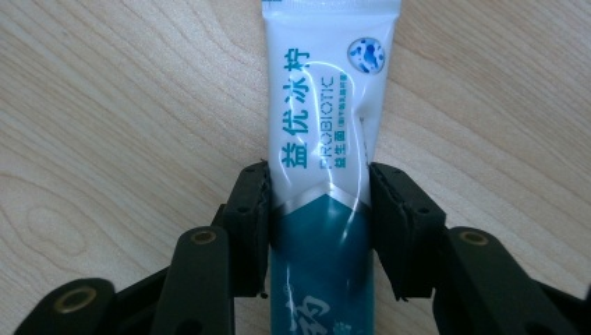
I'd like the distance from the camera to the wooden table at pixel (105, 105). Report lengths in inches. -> 4.4 inches
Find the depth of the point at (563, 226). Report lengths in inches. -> 4.4 inches
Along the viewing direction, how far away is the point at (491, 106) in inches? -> 4.4 inches
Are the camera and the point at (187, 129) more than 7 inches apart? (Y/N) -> N
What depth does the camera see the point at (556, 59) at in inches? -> 4.4 inches
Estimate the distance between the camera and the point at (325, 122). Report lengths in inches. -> 3.2 inches
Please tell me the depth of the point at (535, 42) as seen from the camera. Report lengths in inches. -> 4.4 inches
